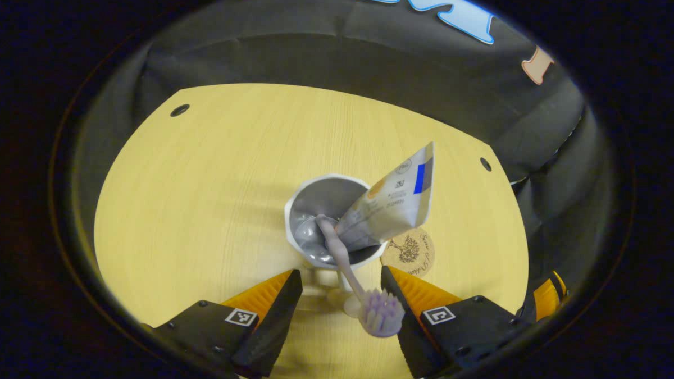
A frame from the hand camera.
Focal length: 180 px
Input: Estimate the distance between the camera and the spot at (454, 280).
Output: 236 millimetres.
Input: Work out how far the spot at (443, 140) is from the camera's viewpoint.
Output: 447 millimetres.
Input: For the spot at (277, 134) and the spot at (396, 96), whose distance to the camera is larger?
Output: The spot at (396, 96).
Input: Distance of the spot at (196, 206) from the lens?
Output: 214 millimetres.
